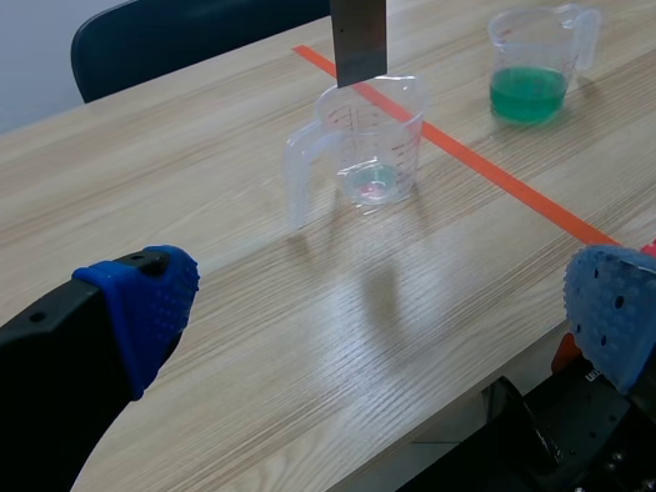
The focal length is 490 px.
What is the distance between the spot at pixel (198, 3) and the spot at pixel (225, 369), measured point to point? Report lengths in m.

0.596 meters.

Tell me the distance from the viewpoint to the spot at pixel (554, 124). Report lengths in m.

0.493 meters.

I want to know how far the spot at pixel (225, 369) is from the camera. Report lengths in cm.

34.4 centimeters.

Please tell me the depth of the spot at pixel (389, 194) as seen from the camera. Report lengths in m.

0.432 meters.

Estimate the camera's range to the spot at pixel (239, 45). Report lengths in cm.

75.2 centimeters.

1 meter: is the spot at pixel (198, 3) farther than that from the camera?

No.

